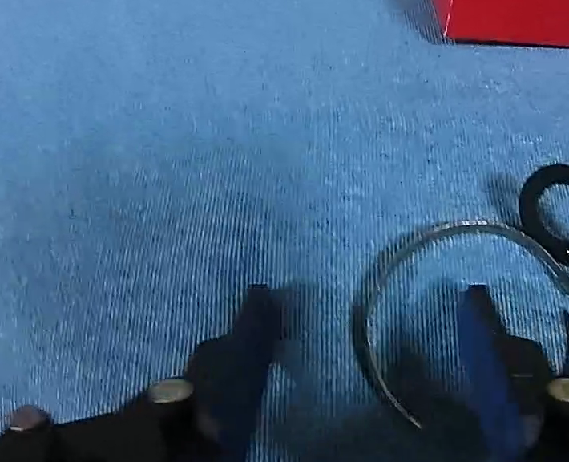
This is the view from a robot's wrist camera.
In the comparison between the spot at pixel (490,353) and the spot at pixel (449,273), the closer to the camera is the spot at pixel (490,353).
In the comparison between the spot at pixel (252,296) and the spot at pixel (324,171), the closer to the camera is the spot at pixel (252,296).
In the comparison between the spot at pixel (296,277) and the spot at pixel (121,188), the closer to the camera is the spot at pixel (296,277).
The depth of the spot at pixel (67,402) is 13 cm.
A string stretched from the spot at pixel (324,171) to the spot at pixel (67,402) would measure 11 cm.
